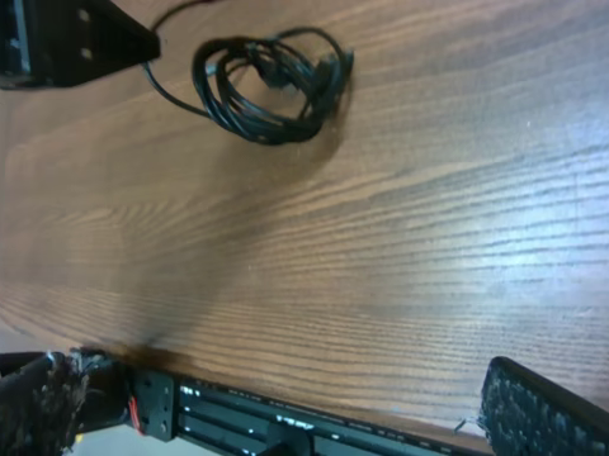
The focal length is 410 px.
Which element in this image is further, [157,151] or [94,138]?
[94,138]

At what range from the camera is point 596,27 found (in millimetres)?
274

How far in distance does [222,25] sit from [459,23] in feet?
0.938

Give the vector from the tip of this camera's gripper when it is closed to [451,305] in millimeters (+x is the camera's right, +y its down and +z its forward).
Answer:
(113, 23, 214)

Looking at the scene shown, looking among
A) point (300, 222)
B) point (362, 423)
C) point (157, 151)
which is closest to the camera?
point (362, 423)

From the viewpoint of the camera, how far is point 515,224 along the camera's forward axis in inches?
11.40

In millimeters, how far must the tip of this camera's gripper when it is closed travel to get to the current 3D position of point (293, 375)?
305

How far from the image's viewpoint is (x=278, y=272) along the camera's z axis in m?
0.403

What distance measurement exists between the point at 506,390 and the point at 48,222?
2.617 ft

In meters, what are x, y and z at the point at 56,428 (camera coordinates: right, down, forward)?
(-0.051, 0.041, 0.081)

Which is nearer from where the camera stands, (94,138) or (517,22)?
(517,22)

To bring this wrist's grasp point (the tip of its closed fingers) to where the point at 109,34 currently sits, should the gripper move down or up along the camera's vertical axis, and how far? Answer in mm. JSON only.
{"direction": "up", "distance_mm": 155}

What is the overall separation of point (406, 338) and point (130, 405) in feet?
1.122

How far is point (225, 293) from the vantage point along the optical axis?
44.1cm

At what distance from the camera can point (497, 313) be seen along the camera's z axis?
0.290 m

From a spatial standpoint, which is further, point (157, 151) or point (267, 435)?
point (157, 151)

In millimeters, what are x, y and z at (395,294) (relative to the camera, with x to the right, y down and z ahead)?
(72, 53, 334)

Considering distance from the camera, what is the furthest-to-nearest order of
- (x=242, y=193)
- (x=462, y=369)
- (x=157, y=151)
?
(x=157, y=151) > (x=242, y=193) > (x=462, y=369)

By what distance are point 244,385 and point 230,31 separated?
0.400 metres

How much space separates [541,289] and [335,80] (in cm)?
23.8

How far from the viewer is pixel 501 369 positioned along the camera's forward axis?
0.090 m

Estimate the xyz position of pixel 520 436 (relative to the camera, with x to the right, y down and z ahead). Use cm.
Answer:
(4.3, 4.2, 8.4)

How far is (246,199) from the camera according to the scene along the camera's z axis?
437 mm

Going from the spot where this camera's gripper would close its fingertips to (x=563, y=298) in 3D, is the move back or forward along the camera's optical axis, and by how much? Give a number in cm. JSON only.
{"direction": "forward", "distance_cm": 17.5}

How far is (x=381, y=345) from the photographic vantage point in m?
0.336

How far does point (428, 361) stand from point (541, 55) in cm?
23.4

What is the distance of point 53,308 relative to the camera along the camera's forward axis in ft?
2.190
